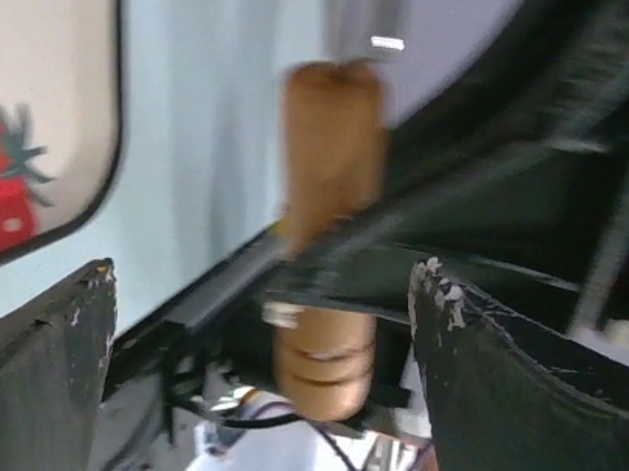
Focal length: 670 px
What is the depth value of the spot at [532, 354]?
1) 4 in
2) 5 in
1
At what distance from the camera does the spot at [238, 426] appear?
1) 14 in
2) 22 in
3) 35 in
2
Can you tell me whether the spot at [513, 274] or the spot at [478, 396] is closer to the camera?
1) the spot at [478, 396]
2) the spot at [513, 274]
1
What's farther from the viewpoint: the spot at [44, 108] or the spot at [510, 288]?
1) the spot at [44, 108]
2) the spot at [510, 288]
1
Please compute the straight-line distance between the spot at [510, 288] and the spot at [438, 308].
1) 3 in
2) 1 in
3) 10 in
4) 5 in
1
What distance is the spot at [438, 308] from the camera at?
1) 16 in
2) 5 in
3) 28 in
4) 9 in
2
